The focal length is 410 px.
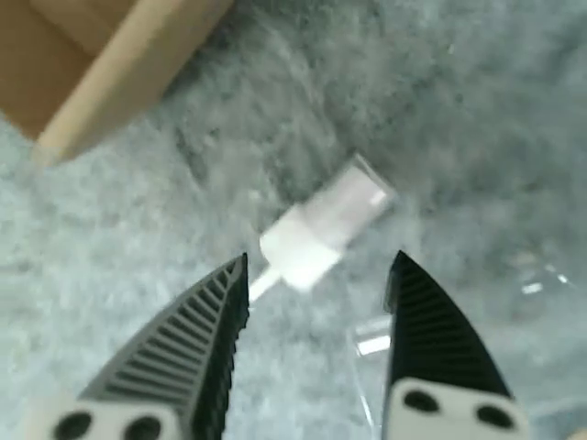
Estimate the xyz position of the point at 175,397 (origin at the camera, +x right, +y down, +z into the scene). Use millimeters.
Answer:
(-22, 34, 80)

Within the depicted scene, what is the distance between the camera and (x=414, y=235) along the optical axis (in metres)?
0.148

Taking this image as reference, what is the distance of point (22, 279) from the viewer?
16.3 centimetres

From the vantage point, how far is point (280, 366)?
0.180 m

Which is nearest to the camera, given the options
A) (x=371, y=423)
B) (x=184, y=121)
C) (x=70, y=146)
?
(x=70, y=146)

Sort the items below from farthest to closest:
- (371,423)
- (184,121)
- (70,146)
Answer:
(371,423) > (184,121) > (70,146)

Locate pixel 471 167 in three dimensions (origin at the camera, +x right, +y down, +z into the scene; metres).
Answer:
(0.060, -0.018, 0.137)

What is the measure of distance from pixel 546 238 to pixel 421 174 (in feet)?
0.174

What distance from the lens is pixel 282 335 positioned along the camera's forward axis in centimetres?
17.2

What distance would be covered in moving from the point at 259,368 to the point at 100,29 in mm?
140

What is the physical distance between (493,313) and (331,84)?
10.8 cm

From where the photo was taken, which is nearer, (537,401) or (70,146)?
(70,146)

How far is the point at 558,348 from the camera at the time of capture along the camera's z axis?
16.8cm

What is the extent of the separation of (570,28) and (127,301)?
176 mm

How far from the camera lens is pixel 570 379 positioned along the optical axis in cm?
17.5

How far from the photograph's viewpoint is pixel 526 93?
5.03 inches

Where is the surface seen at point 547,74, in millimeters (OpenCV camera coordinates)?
(77, -45, 125)

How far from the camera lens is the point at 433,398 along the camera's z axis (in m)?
0.075

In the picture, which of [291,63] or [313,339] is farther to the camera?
[313,339]

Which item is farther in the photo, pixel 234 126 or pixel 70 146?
pixel 234 126

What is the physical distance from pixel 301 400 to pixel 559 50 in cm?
16.5

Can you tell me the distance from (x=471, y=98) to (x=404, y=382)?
0.092 meters

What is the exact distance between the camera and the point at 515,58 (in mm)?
123
